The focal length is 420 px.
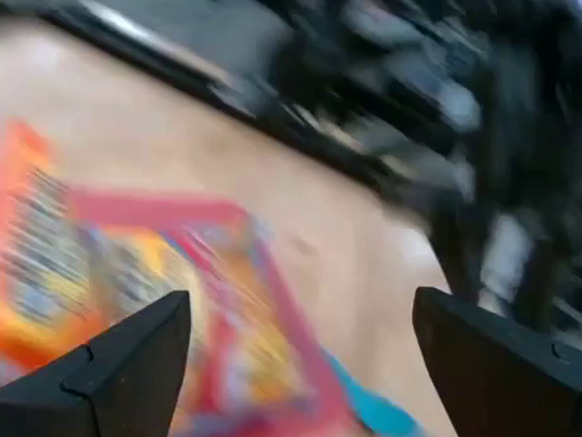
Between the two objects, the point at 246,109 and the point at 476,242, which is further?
the point at 246,109

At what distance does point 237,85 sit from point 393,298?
41.1 centimetres

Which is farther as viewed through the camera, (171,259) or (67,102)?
(67,102)

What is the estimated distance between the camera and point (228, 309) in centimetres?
24.3

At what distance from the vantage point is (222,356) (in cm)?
23.0

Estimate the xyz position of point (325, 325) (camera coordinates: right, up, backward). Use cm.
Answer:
(2.9, -9.4, -37.5)

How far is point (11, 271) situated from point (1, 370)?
0.045m

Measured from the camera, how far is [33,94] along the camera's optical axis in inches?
17.42

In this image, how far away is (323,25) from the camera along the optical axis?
0.576 m

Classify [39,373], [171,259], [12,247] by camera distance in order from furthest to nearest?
[171,259], [12,247], [39,373]

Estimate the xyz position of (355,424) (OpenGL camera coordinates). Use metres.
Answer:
(0.046, -0.150, -0.308)

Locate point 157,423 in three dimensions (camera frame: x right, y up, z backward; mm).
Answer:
(-26, -41, -81)

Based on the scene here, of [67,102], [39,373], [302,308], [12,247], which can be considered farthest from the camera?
[67,102]

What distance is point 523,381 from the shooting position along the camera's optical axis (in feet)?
0.228

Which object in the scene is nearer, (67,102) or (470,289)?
(470,289)

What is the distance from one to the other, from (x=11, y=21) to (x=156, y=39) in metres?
0.221

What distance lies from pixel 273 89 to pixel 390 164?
220mm

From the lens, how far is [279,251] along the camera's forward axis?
16.76 inches

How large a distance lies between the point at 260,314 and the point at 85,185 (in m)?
0.222

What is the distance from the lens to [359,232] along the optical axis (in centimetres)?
52.9

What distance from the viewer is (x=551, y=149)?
0.290 m

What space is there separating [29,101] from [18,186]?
0.290m

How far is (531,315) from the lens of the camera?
0.312 meters
